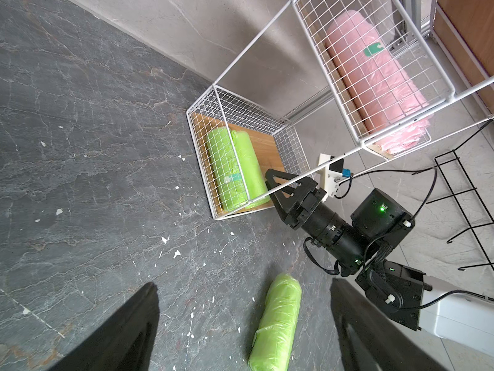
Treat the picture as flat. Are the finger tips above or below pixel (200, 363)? above
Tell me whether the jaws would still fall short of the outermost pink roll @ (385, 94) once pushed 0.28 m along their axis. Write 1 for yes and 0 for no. 0
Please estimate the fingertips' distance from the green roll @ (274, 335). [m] 0.258 m
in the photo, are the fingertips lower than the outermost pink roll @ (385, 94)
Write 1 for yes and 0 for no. 1
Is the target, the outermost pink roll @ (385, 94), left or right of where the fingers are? right
